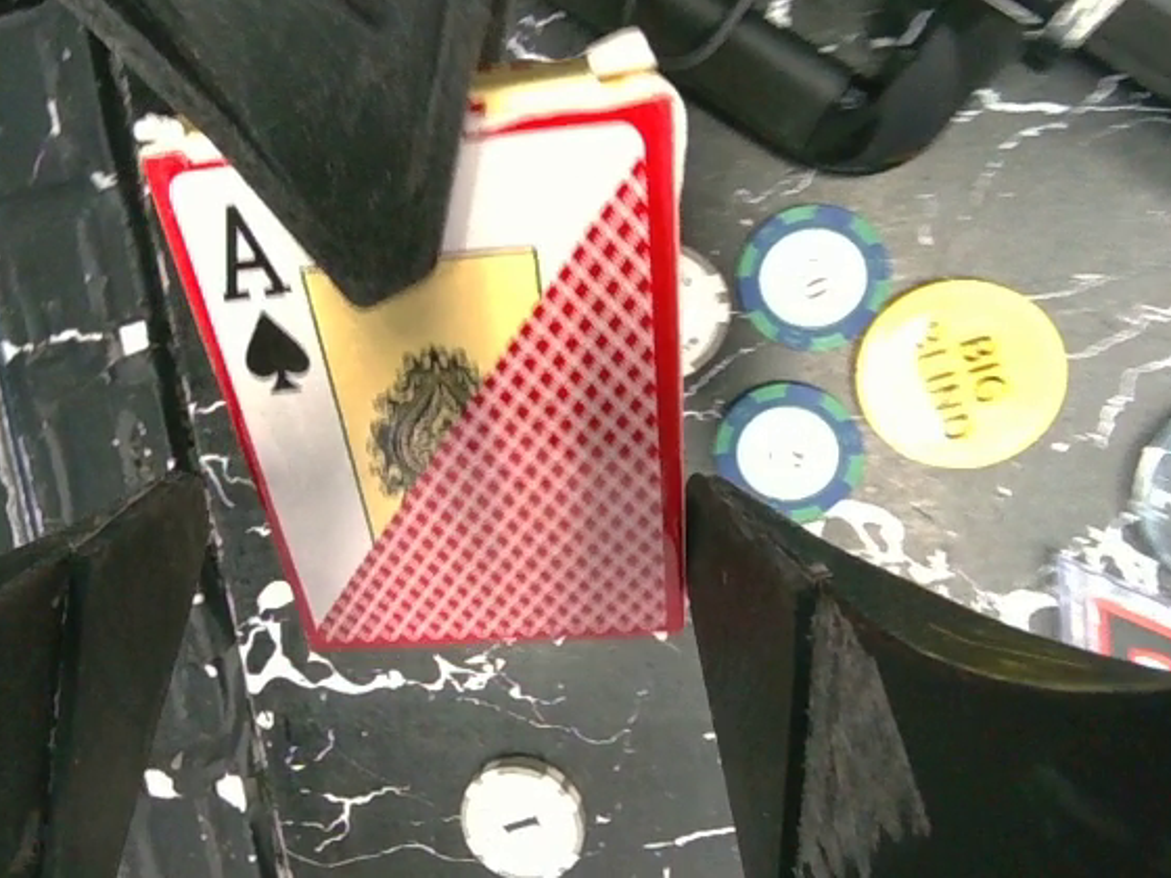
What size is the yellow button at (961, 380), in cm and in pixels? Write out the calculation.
Actual size ~ 5.0 cm
Opposite edges: (961, 281), (961, 467)
Apparent size = 467 - 281 = 186 px
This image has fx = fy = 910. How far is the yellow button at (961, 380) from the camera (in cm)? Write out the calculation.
Distance = focal length * actual size / apparent size = 910 * 5.0 / 186 = 24.5 cm
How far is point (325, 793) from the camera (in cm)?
31.3
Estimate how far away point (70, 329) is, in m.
0.32
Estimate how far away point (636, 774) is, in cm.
28.2
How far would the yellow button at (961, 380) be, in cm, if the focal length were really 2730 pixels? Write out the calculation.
Distance = focal length * actual size / apparent size = 2730 * 5.0 / 186 = 73.4 cm
